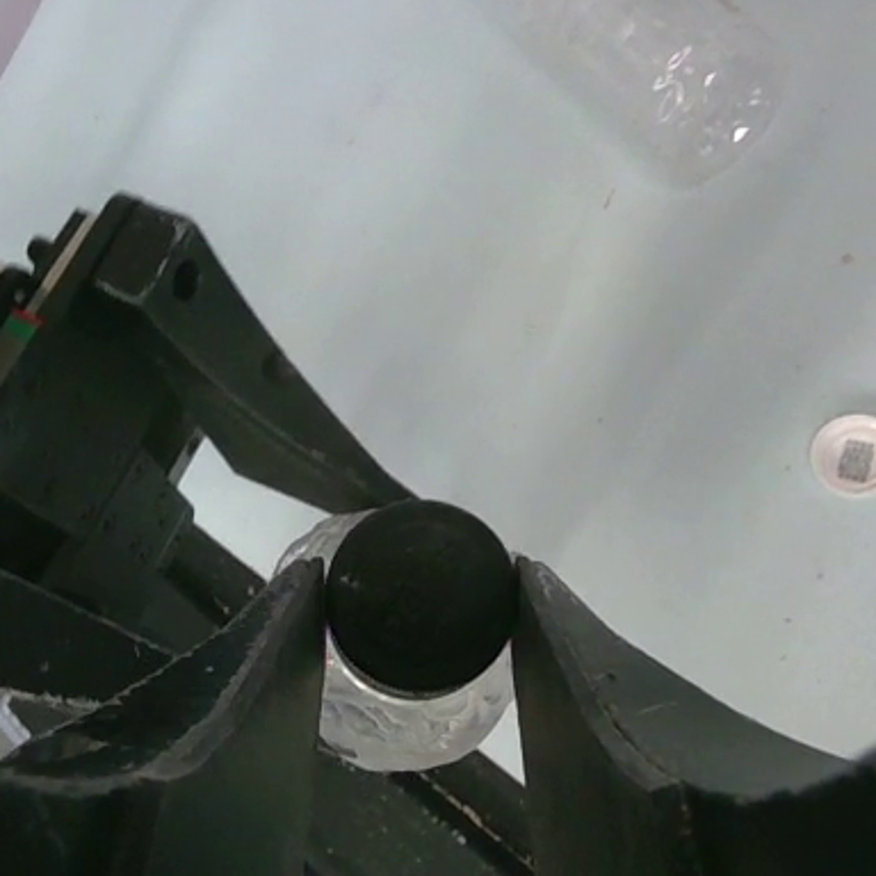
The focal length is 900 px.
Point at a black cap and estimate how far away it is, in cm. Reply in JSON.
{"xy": [420, 578], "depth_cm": 13.7}
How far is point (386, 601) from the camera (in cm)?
13.6
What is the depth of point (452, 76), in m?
0.45
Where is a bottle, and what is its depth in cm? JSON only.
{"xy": [603, 1], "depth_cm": 41.6}
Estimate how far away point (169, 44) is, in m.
0.55
